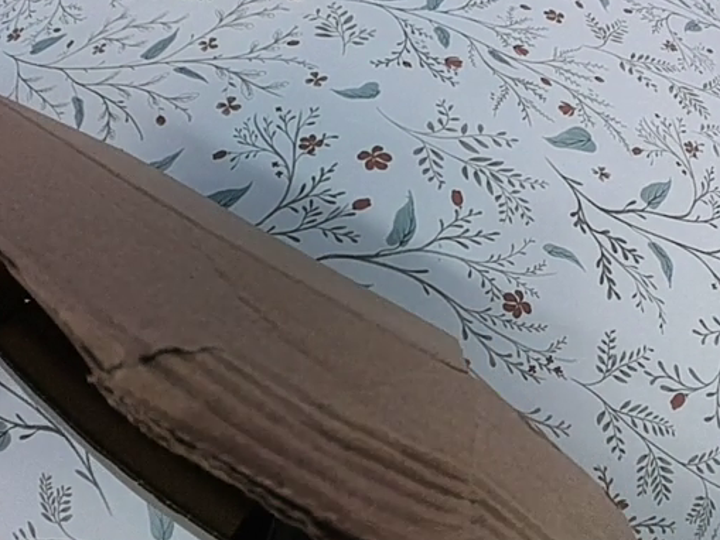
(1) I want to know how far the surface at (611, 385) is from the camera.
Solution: 8.1 in from the camera.
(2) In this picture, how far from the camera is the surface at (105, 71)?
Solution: About 10.9 in from the camera.
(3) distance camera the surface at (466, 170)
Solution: Its depth is about 9.8 in.
